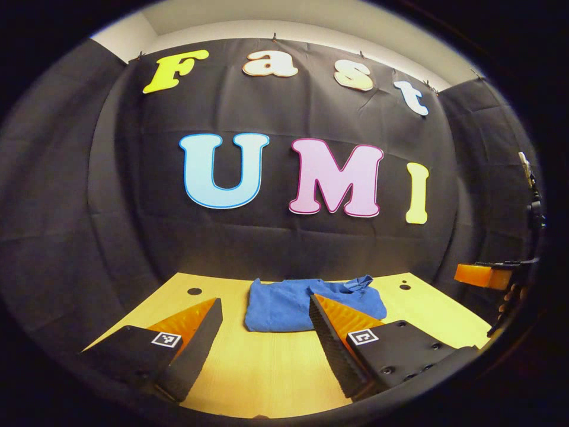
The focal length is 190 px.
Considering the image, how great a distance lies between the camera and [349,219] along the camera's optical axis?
2.330ft

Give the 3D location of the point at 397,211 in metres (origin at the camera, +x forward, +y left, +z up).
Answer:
(0.718, -0.491, 0.013)

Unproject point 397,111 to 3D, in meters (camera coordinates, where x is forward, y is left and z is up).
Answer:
(0.638, -0.540, 0.525)

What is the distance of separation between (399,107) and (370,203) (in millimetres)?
570

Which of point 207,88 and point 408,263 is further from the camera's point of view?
point 408,263

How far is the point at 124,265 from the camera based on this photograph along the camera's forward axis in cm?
56.7

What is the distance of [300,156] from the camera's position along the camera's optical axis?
2.140 ft

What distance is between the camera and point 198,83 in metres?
0.556

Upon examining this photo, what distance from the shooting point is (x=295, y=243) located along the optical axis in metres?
0.711

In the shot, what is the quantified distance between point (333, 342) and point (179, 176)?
730mm

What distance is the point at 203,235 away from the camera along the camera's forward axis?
676 millimetres

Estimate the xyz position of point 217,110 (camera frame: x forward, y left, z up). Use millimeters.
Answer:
(592, 241, 451)

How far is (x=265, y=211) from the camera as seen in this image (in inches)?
26.84

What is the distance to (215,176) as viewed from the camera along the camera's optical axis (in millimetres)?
635

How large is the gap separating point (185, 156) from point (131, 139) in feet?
1.045

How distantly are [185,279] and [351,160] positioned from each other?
0.833 m

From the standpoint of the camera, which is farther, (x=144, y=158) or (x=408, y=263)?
(x=408, y=263)

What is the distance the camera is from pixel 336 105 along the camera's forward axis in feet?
2.070

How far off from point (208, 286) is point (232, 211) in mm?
331

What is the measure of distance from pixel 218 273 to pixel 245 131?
25.30 inches

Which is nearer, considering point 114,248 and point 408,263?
point 114,248
